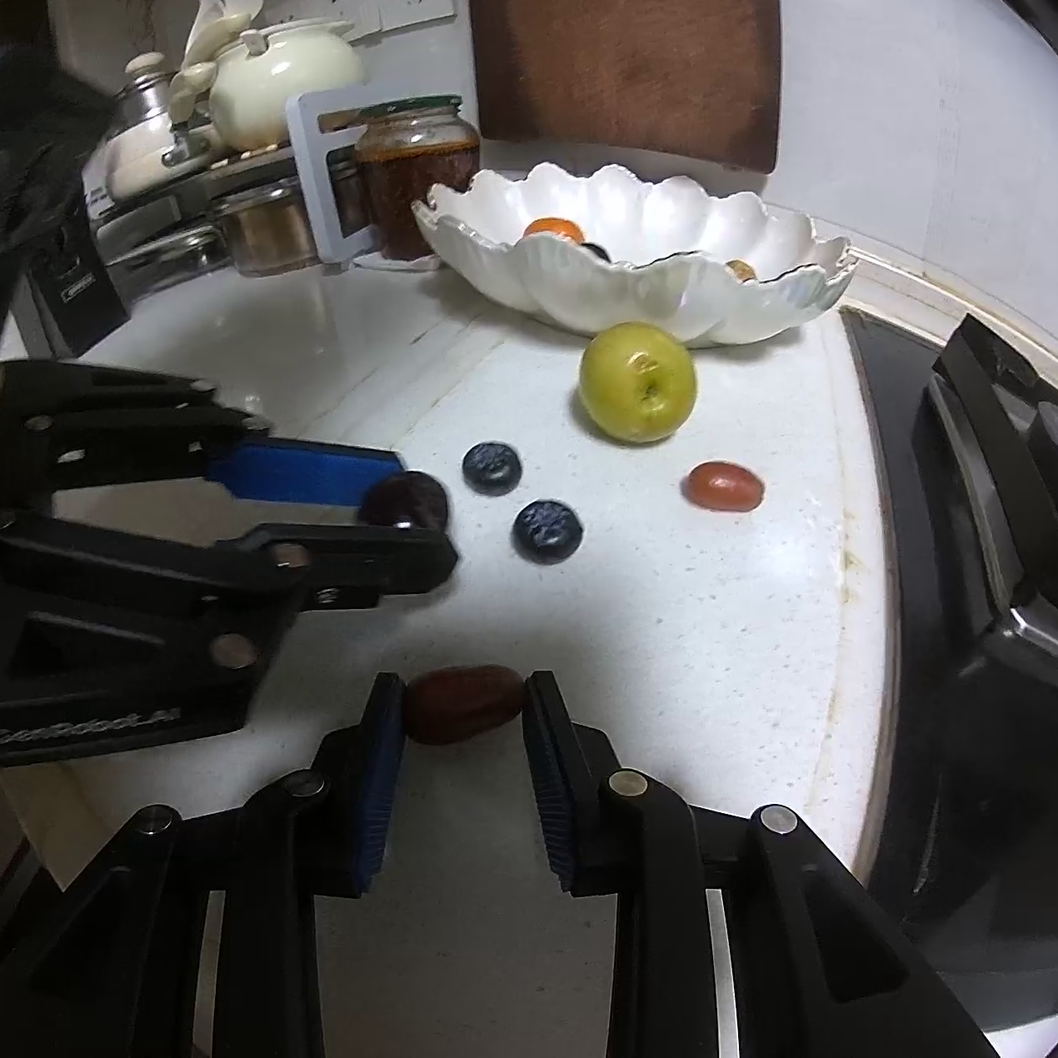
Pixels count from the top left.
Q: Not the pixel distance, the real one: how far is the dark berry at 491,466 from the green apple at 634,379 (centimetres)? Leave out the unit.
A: 6.2
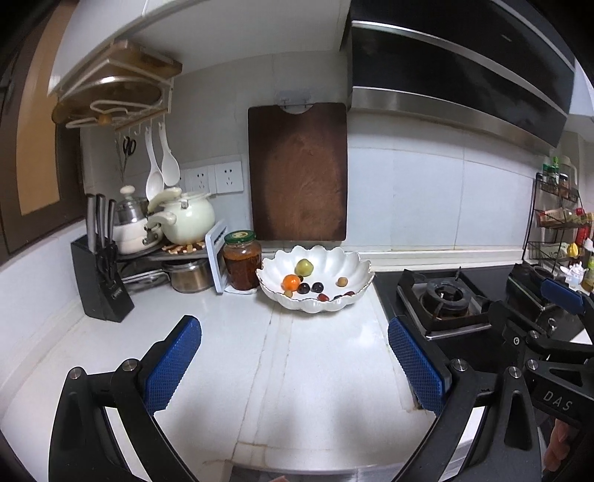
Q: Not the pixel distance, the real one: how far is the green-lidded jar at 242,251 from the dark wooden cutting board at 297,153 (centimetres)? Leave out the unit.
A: 29.6
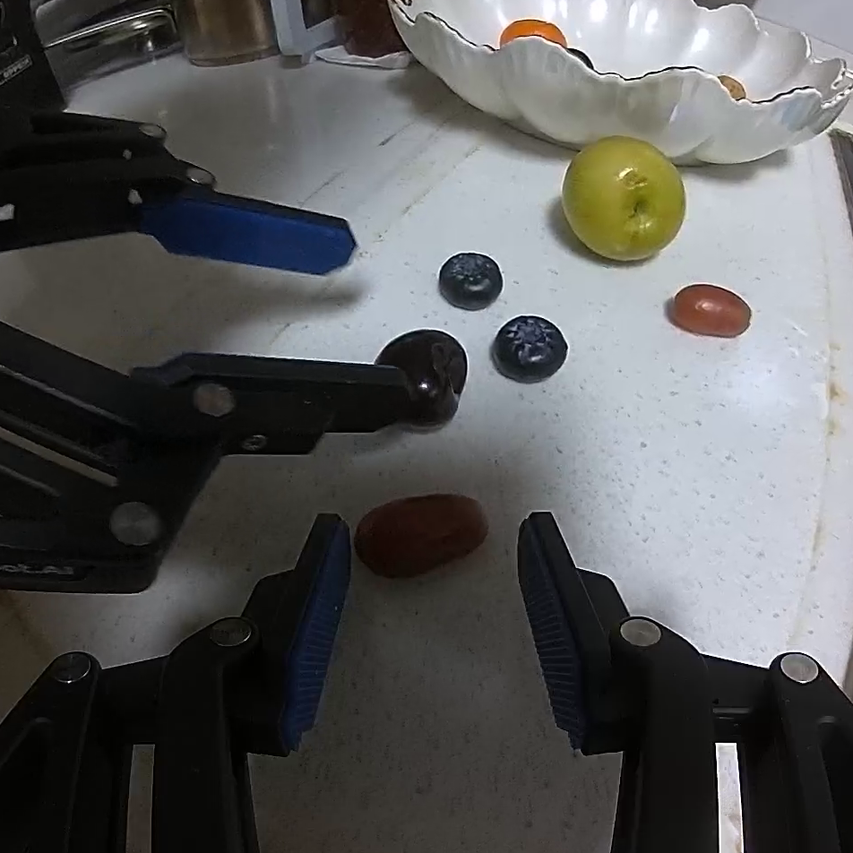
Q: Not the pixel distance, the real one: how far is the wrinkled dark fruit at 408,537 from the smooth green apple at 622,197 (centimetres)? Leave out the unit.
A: 13.5
